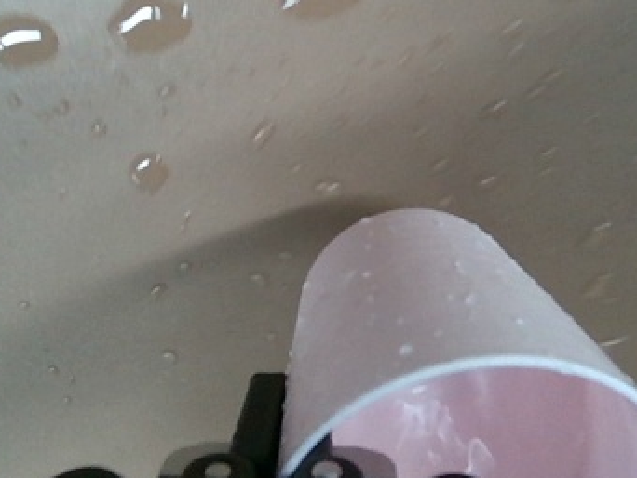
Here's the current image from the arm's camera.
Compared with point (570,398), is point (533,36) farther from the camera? Yes
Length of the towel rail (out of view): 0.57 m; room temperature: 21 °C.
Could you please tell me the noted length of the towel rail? The towel rail's noted length is 0.57 m.
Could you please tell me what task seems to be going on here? Possibly gripping or moving a cup
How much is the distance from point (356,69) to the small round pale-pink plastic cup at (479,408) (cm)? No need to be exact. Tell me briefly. Around 10cm, point to point.
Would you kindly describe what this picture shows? A pale pink cup lies on its side on a wet, greyish-beige surface dotted with water droplets, with black gripper parts at the bottom edge.
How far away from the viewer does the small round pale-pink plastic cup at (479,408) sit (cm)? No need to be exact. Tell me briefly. Depth: 19cm.
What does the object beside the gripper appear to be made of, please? Plastic, by the look of it
